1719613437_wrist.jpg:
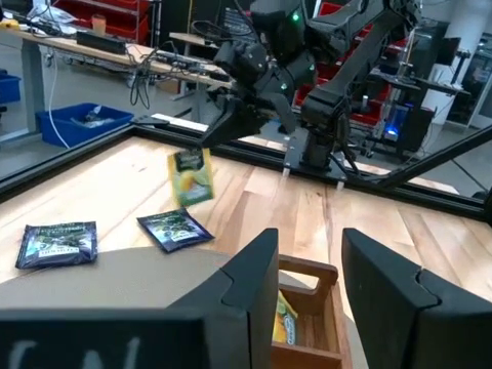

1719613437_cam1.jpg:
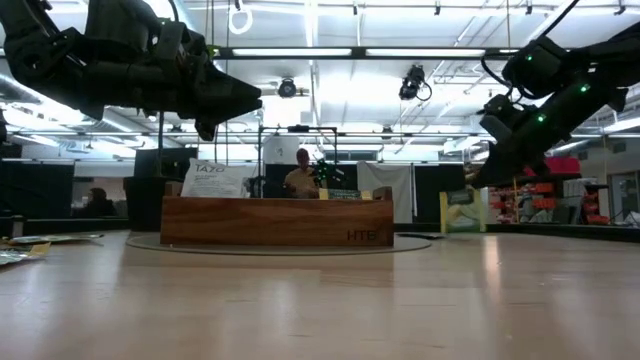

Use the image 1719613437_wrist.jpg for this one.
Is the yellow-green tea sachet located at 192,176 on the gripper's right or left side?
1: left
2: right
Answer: 1: left
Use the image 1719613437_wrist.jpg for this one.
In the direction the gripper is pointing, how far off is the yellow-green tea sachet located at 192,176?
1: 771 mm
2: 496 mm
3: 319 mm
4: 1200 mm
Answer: 3: 319 mm
